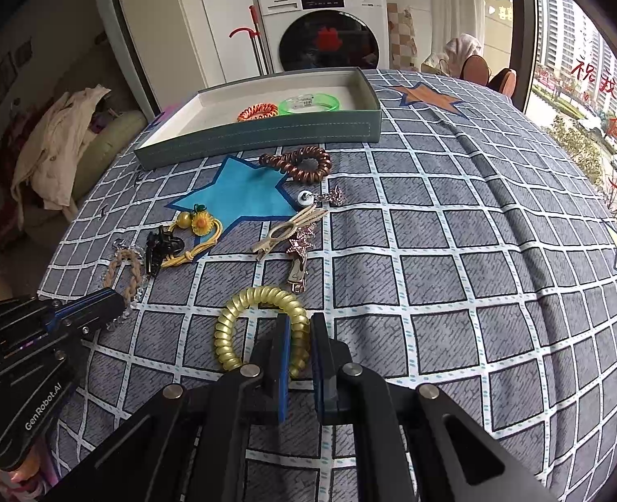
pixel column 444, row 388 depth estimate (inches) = 3.9
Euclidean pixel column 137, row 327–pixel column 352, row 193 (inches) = 7.2
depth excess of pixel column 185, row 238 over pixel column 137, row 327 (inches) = 1.7
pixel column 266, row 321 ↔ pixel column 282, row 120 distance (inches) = 7.2
